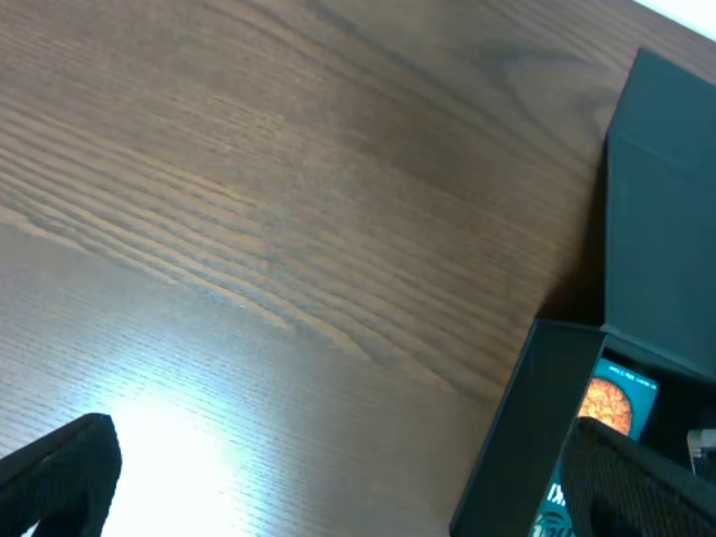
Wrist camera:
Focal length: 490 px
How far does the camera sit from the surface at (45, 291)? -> roughly 32.9 centimetres
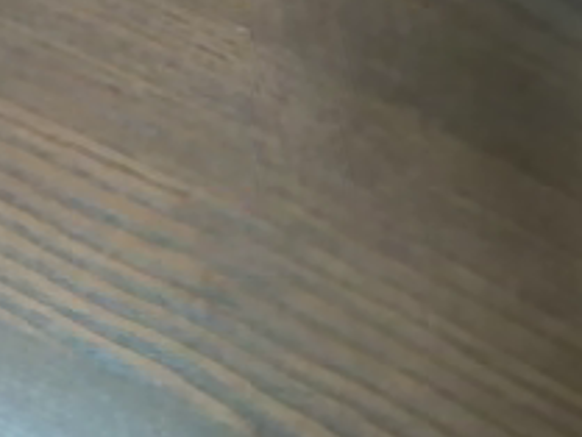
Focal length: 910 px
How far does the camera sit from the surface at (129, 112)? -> roughly 36.2 centimetres
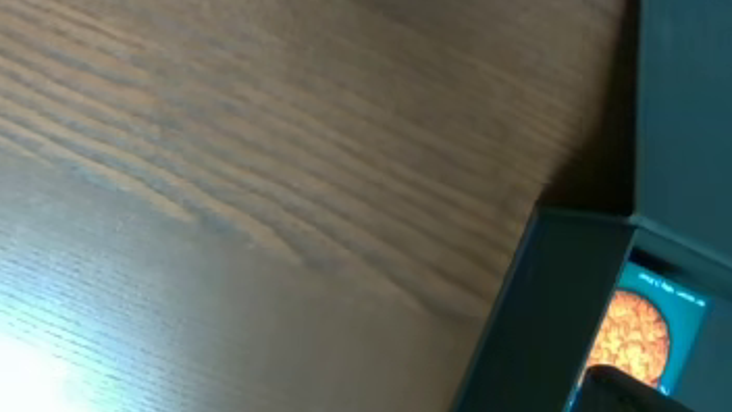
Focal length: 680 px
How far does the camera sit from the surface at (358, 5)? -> roughly 36.5 centimetres
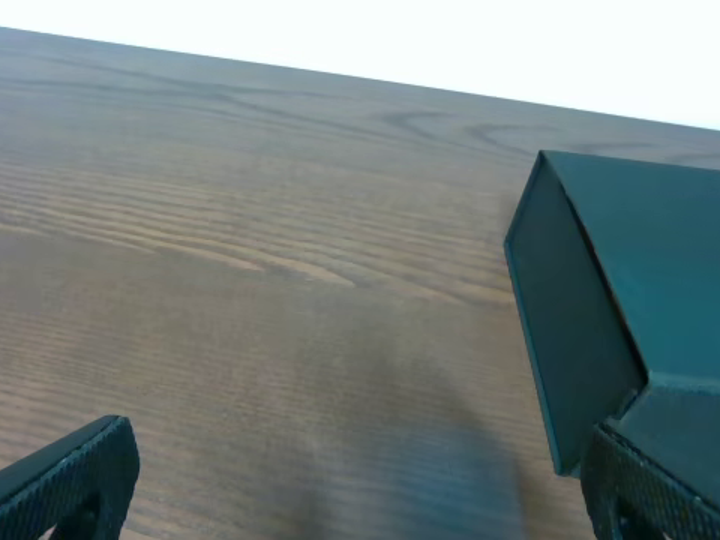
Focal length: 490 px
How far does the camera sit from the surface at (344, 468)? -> roughly 23.7 centimetres
